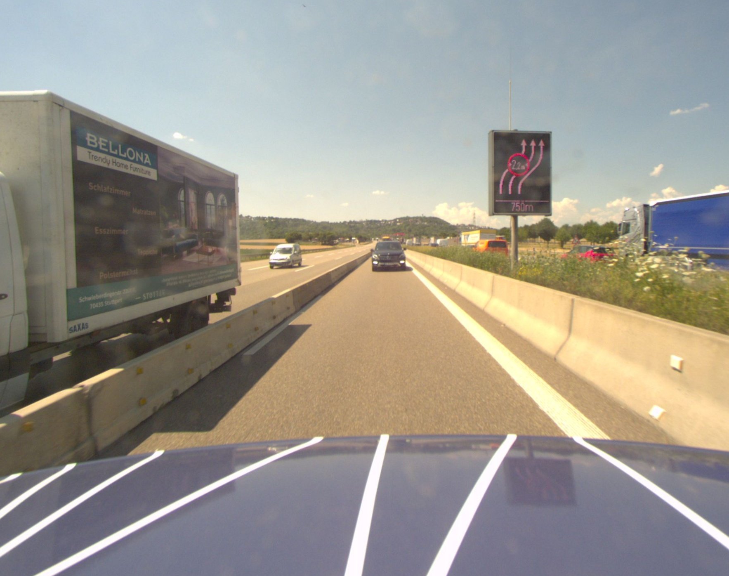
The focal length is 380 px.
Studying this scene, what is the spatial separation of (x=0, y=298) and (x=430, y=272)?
16.6 meters

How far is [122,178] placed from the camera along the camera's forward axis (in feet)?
14.1

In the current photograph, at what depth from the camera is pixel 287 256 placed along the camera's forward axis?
26.8 metres

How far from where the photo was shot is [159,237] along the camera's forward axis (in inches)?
198

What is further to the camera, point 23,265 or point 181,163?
point 181,163

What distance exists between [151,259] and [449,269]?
10.4 m

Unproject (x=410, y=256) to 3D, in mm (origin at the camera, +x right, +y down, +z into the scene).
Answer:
(4603, -3164, 36454)

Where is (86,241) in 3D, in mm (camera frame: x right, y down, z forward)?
(-2741, -481, 3874)

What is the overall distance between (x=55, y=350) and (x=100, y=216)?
1.34m

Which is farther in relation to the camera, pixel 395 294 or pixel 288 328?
pixel 395 294

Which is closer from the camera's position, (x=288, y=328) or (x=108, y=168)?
(x=108, y=168)

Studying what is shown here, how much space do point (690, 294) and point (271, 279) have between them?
16666 mm

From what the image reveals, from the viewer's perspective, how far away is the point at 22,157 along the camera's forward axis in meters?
3.54

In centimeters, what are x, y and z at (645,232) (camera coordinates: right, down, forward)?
(1586, -310, 2000)

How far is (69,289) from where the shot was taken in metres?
3.69

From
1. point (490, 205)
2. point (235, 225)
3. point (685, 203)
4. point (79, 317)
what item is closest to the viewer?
point (79, 317)

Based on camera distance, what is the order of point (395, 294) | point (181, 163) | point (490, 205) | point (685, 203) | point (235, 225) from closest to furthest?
1. point (181, 163)
2. point (235, 225)
3. point (490, 205)
4. point (395, 294)
5. point (685, 203)

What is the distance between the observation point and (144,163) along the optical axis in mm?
4687

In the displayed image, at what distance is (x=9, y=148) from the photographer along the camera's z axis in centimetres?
353

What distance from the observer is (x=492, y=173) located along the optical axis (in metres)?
10.4

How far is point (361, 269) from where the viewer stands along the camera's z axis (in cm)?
2381

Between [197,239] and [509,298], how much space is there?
17.9ft

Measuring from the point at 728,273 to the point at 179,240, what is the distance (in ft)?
73.5
